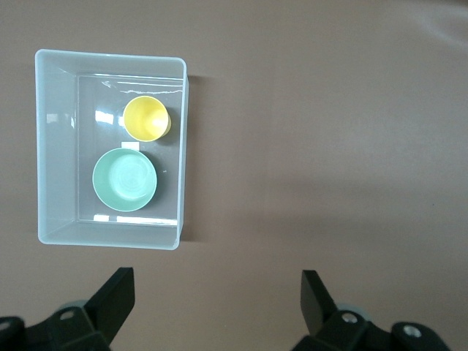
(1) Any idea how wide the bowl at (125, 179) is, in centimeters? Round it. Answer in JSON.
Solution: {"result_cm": 12}
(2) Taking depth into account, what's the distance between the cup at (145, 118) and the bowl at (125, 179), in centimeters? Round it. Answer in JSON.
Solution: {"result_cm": 13}
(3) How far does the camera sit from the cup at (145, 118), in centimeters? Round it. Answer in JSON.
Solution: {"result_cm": 53}
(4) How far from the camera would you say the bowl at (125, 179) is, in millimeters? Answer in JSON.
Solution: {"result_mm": 570}
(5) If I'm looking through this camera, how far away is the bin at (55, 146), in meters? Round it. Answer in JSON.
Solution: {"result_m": 0.51}
